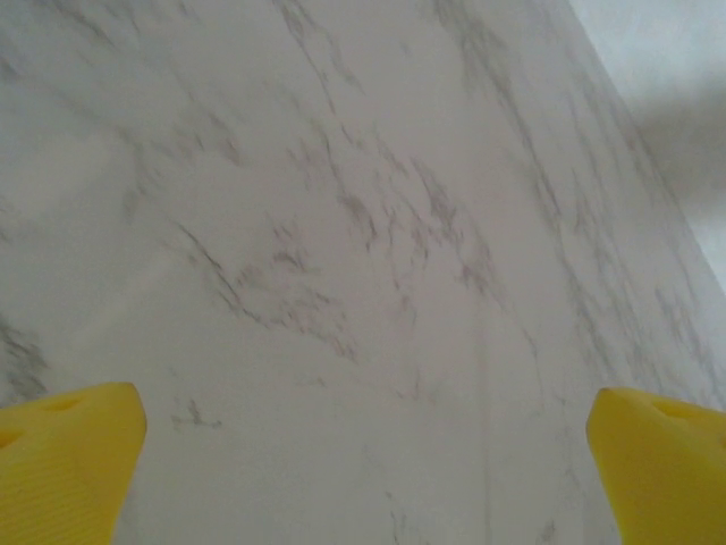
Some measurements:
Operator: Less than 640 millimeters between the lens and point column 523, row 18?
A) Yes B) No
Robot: A
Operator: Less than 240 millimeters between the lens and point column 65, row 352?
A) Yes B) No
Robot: A
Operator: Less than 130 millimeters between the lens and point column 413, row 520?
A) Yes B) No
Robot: B
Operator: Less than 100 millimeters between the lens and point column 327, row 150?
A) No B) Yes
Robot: A
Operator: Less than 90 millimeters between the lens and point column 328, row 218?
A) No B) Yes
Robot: A
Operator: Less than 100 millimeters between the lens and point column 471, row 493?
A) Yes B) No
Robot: B
